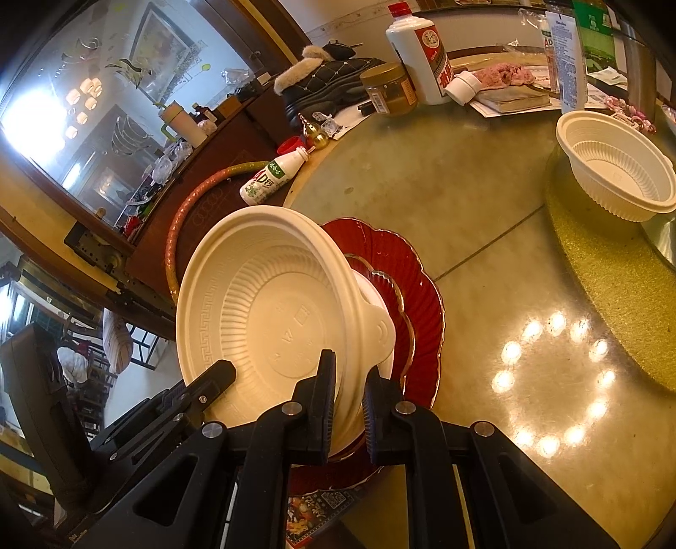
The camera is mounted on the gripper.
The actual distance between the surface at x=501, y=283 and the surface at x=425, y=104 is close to 36 cm.
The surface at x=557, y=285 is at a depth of 17 cm.
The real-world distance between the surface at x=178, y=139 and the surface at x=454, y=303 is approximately 128 cm.
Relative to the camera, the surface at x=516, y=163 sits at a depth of 23 cm.
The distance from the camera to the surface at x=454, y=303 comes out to 21 cm.
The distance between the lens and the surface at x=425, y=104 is 36 cm.
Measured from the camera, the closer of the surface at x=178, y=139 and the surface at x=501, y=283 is the surface at x=501, y=283.
